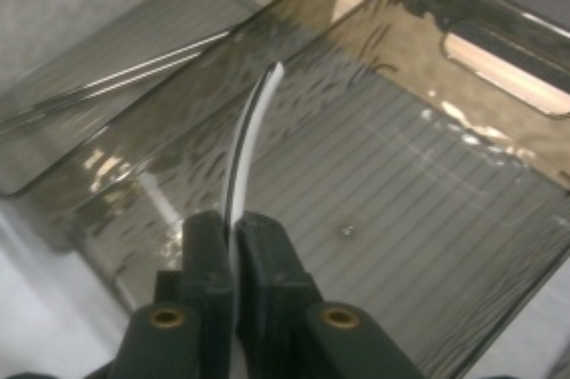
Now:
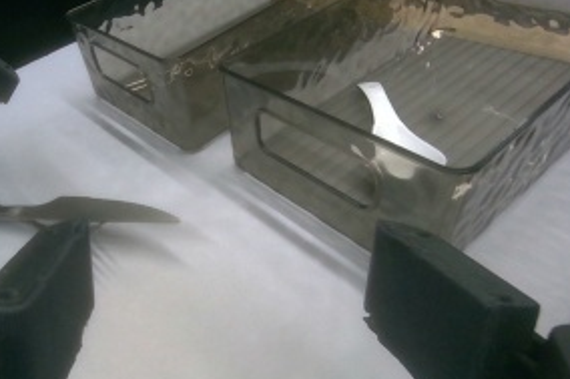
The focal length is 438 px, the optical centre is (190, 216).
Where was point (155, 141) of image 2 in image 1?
[21, 225]
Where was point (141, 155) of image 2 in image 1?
[3, 248]
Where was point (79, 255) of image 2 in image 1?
on the gripper
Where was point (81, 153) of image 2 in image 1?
out of view
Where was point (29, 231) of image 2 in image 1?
out of view
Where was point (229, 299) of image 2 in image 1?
out of view
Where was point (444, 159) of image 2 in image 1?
hidden
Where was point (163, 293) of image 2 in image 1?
out of view
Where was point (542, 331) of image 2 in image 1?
out of view
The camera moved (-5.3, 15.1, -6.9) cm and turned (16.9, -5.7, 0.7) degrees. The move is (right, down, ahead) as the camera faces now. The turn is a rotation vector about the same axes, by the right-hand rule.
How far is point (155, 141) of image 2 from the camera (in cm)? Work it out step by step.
In image 1: (21, 225)
Lens distortion: small
Corrected for the turn = (21, 225) rotated by (-16.9, 5.7, -0.7) degrees = (63, 358)
Shift in y = 358 - 141 = 217 px
Pixels from centre = 358 - 216 = 142 px
Depth = (focal length × move down - pixels from centre × move ahead) / shift = (438 × 15.1 - 142 × (-6.9)) / 217 = (6613.8 - (-979.8)) / 217 = 7593.6 / 217 = 35.0 cm
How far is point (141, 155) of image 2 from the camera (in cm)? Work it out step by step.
In image 1: (3, 248)
Lens distortion: small
Corrected for the turn = (3, 248) rotated by (-16.9, 5.7, -0.7) degrees = (43, 383)
Shift in y = 383 - 155 = 228 px
Pixels from centre = 383 - 216 = 167 px
Depth = (focal length × move down - pixels from centre × move ahead) / shift = (438 × 15.1 - 167 × (-6.9)) / 228 = (6613.8 - (-1152.3)) / 228 = 7766.1 / 228 = 34.1 cm
